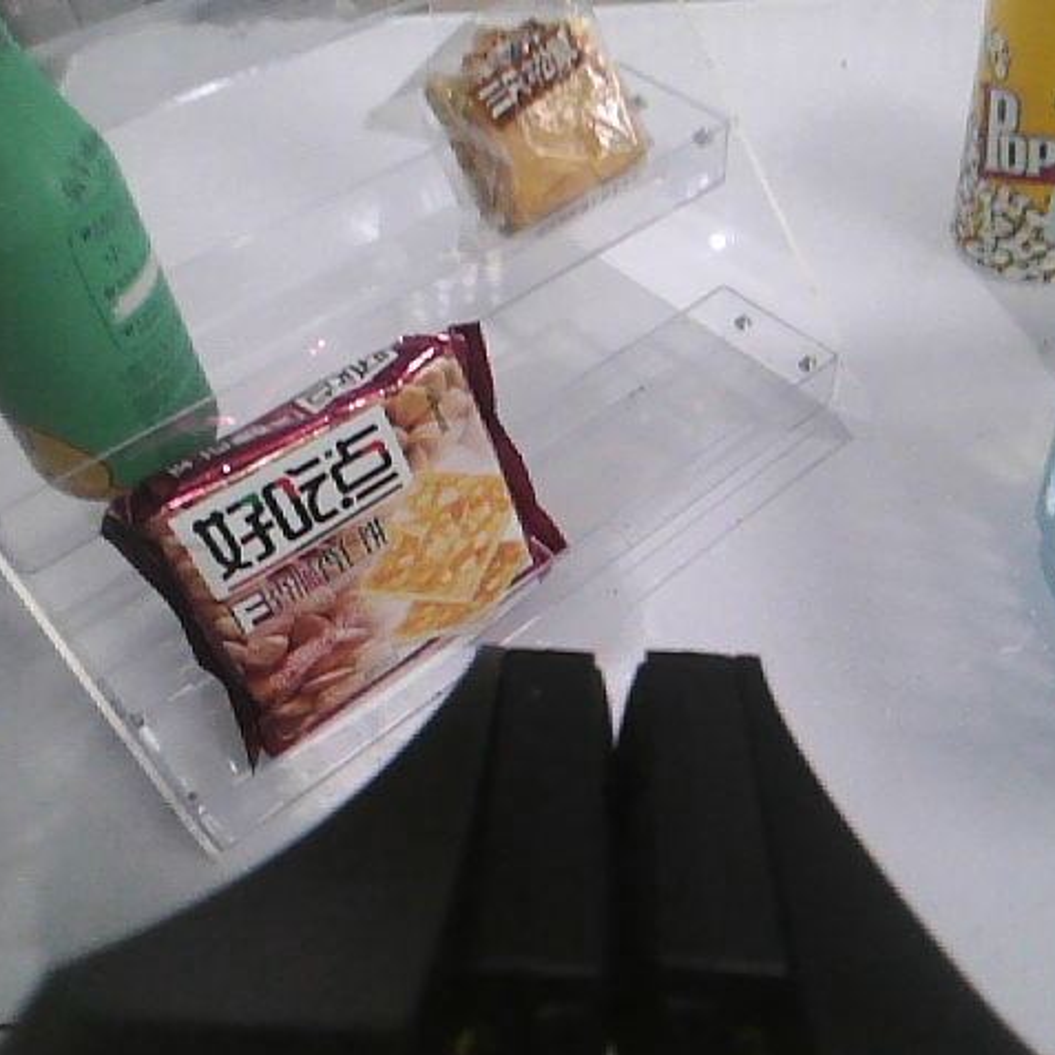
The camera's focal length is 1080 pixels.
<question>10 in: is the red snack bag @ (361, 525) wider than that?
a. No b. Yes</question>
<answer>a</answer>
